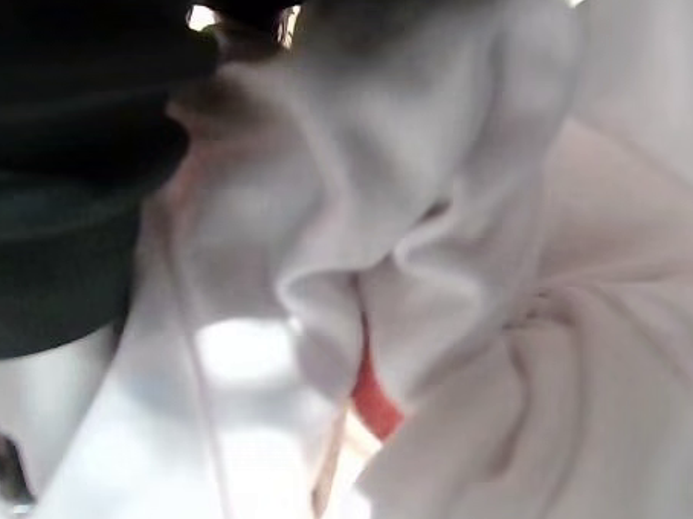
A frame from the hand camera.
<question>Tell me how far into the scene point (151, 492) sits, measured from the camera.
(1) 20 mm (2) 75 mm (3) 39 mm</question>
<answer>(2)</answer>
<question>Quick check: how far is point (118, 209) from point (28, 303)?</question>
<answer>19 mm</answer>
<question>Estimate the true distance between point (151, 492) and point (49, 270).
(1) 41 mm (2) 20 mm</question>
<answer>(1)</answer>
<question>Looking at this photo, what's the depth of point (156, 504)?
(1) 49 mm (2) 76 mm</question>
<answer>(2)</answer>
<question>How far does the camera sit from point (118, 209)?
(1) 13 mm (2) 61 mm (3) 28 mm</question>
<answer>(2)</answer>
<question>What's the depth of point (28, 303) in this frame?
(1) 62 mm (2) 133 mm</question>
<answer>(1)</answer>
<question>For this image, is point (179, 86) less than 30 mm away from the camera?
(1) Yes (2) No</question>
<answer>(2)</answer>
